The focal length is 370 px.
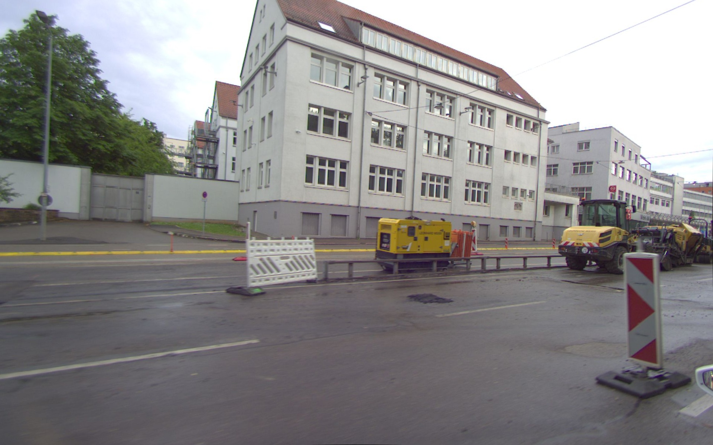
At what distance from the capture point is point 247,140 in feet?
114

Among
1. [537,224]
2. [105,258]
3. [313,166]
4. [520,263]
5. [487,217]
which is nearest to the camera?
[105,258]

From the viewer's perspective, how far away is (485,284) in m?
9.29

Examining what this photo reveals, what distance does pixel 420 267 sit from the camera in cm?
1142

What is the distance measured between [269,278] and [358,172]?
22515 millimetres

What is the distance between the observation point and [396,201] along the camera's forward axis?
32.1 meters

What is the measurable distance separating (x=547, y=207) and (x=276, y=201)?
36.9 metres

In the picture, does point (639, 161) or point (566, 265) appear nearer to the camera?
point (566, 265)

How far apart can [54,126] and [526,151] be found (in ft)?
148

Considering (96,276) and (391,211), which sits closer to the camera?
(96,276)

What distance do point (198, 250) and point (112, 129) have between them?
28.6 m

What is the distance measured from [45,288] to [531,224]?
44.1 meters

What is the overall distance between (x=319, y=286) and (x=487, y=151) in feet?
112

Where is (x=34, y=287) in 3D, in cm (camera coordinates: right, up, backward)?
(-638, -119, -718)

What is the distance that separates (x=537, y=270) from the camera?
486 inches

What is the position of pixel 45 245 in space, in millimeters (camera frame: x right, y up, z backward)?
(-13272, -831, -15464)

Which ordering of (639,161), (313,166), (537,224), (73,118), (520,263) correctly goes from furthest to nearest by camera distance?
(639,161) → (537,224) → (73,118) → (313,166) → (520,263)

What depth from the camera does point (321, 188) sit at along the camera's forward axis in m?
28.2

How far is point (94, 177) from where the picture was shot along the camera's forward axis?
3175 cm

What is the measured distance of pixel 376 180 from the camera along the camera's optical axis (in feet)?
102

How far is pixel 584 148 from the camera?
57.9 m

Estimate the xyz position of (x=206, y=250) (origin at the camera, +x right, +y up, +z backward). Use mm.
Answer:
(-6200, -1005, -14818)

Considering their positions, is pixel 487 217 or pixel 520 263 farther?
pixel 487 217
